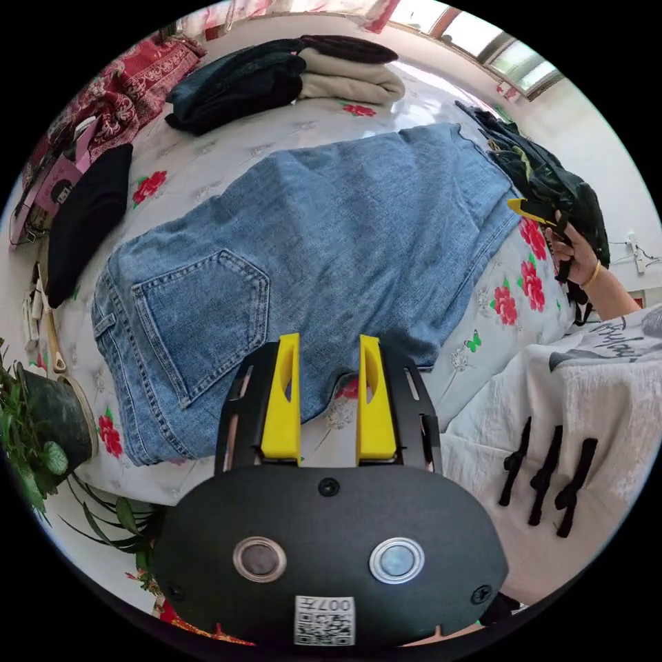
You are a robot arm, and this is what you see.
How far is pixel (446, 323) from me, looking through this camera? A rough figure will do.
approx. 238mm
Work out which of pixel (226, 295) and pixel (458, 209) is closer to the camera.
pixel (226, 295)
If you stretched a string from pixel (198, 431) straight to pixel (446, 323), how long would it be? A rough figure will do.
approx. 333mm
